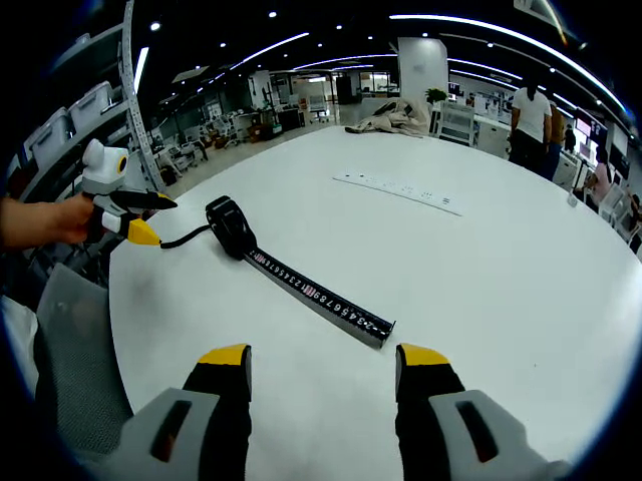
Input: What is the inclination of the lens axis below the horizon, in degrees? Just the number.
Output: 40
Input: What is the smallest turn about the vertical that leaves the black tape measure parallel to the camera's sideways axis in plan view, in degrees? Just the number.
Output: 37
